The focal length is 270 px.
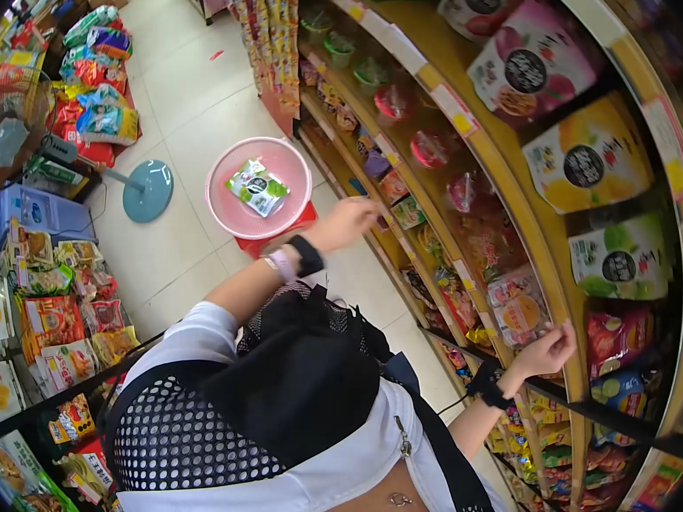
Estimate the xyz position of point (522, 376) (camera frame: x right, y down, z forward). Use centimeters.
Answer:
(29.1, 19.4, 32.8)

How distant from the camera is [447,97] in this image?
1.103 feet

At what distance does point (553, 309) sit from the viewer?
353 mm

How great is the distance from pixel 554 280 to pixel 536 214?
0.365ft

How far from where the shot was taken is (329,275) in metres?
1.297

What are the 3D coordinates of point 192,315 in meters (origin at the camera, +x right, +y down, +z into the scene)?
(-0.175, 0.070, 0.277)

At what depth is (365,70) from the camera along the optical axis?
0.506 meters

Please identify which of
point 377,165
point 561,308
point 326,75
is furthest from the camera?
point 377,165

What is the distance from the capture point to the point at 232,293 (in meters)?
0.341

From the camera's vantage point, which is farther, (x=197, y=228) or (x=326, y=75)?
(x=197, y=228)

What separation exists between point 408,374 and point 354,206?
273 millimetres

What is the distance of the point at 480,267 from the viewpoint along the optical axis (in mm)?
581

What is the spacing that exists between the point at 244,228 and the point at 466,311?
766 millimetres

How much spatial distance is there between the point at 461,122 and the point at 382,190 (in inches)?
19.93

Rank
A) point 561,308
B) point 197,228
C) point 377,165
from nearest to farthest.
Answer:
point 561,308, point 377,165, point 197,228

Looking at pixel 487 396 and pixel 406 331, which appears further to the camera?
pixel 406 331

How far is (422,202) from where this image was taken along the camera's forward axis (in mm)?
616

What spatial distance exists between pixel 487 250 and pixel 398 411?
0.477 metres

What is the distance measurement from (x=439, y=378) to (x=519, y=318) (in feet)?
3.157

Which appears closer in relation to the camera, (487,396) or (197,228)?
(487,396)

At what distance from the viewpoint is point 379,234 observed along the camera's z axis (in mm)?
1179

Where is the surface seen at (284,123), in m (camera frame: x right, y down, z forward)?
(-0.272, -0.636, 1.170)

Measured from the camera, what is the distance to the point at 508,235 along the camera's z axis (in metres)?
0.535
